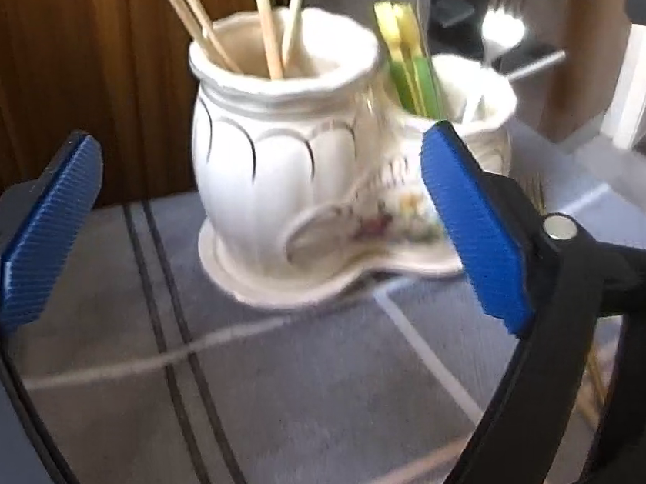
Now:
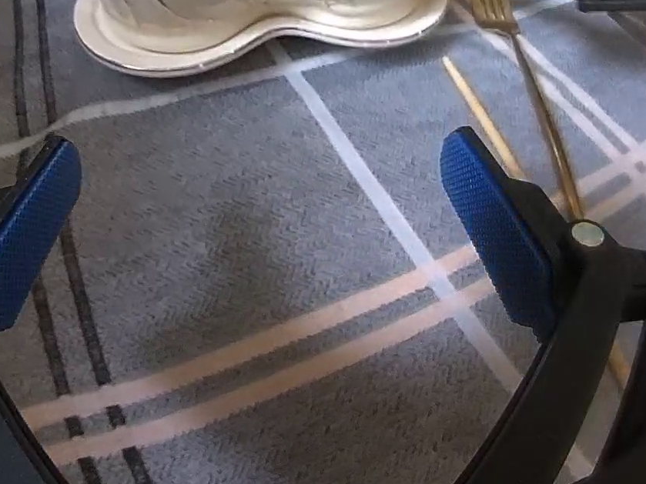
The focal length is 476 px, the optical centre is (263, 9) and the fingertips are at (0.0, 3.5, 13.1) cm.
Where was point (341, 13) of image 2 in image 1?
[419, 251]
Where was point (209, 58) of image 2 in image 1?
[321, 296]
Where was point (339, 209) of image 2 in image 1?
[422, 395]
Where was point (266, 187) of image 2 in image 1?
[368, 384]
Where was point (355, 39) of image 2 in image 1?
[430, 270]
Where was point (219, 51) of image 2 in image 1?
[328, 289]
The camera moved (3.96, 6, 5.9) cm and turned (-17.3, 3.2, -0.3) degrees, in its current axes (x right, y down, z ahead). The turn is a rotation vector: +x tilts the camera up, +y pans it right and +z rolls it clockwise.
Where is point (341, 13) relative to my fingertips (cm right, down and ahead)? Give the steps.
Match in image 1: (419, 251)
Lens distortion: too large to triangulate
Depth by eye ≈ 20.8 cm
Right of the camera = (x - centre x) × depth / focal length = (341 - 263) × 20.8 / 476 = 3.4 cm
Down from the camera = (y - centre y) × depth / focal length = (13 - 9) × 20.8 / 476 = 0.2 cm
From the fingertips = (right, down, depth) - fingertips = (3.4, 0.2, 20.8) - (0.0, 3.5, 13.1) = (3.4, -3.3, 7.7) cm
Would the fingertips close on that exact spot? no
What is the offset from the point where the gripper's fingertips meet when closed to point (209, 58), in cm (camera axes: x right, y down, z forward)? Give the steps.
Match in image 1: (321, 296)
Lens distortion: too large to triangulate
Depth by eye ≈ 19.8 cm
Right of the camera = (x - centre x) × depth / focal length = (209 - 263) × 19.8 / 476 = -2.2 cm
Down from the camera = (y - centre y) × depth / focal length = (58 - 9) × 19.8 / 476 = 2.0 cm
From the fingertips = (right, down, depth) - fingertips = (-2.2, 2.0, 19.8) - (0.0, 3.5, 13.1) = (-2.2, -1.5, 6.7) cm
Would the fingertips close on that exact spot? no
